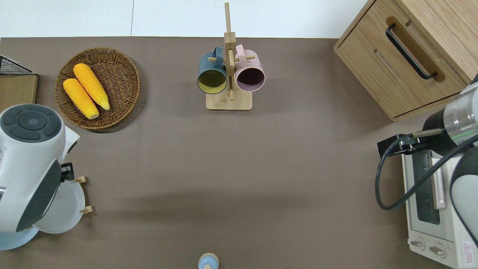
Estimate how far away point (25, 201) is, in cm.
34.6
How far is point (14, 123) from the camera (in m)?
0.344
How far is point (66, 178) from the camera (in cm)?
60.9
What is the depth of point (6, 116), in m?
0.345
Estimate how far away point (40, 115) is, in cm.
37.0
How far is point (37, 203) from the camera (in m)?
0.357
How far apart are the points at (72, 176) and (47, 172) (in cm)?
25.1
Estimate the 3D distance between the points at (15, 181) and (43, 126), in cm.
8.0
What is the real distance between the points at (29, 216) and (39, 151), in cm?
8.9
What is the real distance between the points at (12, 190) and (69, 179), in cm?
29.3
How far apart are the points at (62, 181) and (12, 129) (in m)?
0.310
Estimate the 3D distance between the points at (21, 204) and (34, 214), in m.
0.024
